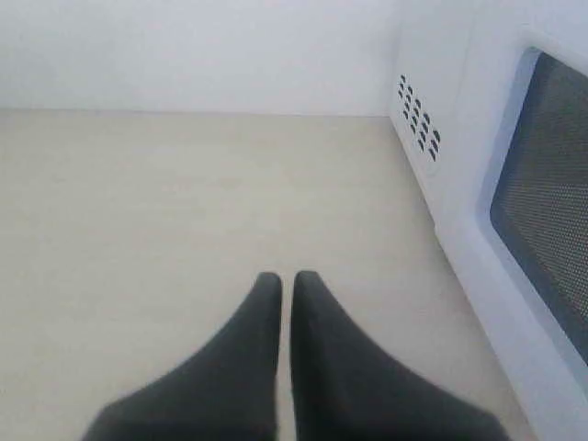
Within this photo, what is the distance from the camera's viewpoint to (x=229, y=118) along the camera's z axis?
2.158ft

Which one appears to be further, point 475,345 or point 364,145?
point 364,145

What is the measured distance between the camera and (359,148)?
58.4cm

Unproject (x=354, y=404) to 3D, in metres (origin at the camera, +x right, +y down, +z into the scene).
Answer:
(0.008, 0.026, 0.059)

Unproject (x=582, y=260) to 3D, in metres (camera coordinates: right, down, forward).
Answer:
(0.152, 0.032, 0.240)

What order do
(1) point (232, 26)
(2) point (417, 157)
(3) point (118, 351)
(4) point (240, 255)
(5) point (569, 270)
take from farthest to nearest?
(1) point (232, 26), (2) point (417, 157), (4) point (240, 255), (3) point (118, 351), (5) point (569, 270)

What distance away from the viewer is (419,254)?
1.351 ft

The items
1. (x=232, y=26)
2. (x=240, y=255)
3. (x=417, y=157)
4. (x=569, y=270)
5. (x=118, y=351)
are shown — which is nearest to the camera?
(x=569, y=270)

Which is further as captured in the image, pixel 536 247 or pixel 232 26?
pixel 232 26

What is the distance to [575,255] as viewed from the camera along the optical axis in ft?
0.806

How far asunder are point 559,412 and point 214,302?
239 mm

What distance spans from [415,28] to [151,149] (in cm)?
34.8

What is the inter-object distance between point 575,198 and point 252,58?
0.453 meters

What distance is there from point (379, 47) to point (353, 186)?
20.8 cm

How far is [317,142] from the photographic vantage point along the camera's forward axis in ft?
1.953

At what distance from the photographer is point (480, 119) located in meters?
0.333

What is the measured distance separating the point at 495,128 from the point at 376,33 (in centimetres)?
31.1

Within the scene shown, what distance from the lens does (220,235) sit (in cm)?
43.1

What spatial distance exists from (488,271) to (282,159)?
0.294 metres

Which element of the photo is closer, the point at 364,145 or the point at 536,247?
the point at 536,247

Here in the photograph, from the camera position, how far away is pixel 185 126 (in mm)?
633

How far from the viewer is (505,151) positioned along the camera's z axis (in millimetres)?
317

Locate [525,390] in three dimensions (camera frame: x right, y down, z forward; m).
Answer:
(0.144, 0.118, 0.282)
